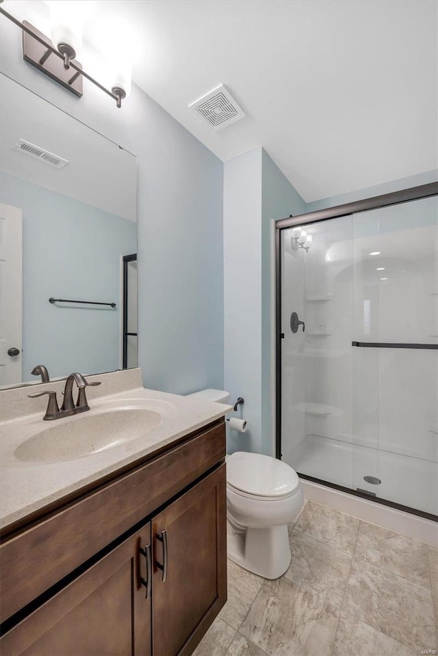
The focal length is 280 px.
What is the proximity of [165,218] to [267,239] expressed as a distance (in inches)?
29.2

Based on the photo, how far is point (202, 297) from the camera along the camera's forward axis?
1791 mm

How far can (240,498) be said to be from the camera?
4.19 feet

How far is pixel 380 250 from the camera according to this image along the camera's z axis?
6.90 feet

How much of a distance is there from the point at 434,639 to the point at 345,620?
0.32 metres

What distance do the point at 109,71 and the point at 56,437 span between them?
1505 mm

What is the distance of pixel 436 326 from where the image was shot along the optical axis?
6.23 feet

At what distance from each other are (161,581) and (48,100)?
1660 millimetres

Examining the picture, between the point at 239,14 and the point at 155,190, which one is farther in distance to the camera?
the point at 155,190

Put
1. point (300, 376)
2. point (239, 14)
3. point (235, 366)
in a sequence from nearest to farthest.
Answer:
point (239, 14) → point (235, 366) → point (300, 376)

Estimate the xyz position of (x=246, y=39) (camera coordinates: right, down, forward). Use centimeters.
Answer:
(11, -121, 117)

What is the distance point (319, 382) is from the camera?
2408 millimetres

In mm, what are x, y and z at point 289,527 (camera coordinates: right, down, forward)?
(414, 1178, 1642)

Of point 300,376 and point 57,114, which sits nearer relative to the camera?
point 57,114

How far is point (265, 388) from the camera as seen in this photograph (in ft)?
6.16

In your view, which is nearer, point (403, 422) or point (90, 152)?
point (90, 152)

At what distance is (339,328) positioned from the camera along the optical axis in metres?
2.28

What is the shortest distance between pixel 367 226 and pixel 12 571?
2.33 meters

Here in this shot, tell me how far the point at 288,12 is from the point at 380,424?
2.41m

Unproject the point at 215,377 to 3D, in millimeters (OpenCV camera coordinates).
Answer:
(-26, 338, 1892)

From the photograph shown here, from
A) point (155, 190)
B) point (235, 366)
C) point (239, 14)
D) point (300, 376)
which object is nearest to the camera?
point (239, 14)

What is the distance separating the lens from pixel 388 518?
1.64 metres

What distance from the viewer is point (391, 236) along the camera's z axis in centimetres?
210
